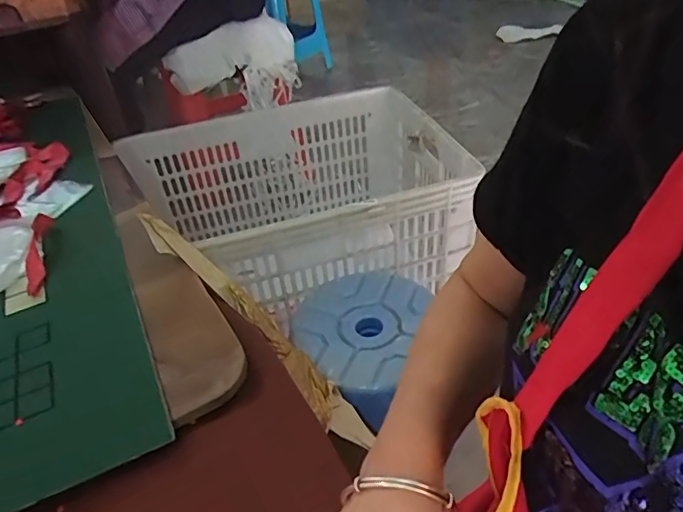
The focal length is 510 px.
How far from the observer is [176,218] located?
132.0 centimetres

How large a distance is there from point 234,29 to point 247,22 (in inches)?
1.95

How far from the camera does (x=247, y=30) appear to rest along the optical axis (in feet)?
4.798

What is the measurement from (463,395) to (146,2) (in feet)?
4.033

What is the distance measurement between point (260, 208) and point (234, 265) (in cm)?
53.2

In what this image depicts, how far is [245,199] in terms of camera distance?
133.7 cm

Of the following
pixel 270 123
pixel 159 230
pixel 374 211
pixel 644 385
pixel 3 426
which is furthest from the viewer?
pixel 270 123

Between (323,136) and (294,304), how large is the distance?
51.2 centimetres

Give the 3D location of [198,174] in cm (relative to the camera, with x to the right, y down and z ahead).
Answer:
(-34.4, -19.5, 123.5)

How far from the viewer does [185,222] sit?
1.325m

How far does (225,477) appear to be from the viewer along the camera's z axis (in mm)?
389

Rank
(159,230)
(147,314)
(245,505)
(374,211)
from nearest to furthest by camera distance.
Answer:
(245,505), (147,314), (159,230), (374,211)

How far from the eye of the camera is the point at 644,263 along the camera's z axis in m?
0.183

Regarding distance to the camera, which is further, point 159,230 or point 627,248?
point 159,230

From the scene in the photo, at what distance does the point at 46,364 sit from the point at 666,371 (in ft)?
1.584

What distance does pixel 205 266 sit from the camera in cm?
58.2

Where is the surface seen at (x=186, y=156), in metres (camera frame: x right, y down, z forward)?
(-0.362, -0.233, 1.200)

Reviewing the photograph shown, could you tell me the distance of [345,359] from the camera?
0.767 metres

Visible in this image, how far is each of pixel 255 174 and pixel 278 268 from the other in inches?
19.45

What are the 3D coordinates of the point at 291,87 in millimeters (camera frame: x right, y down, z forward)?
(-153, -516, 1571)

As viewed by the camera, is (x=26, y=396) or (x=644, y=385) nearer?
(x=644, y=385)

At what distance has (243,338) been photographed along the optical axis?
504 millimetres
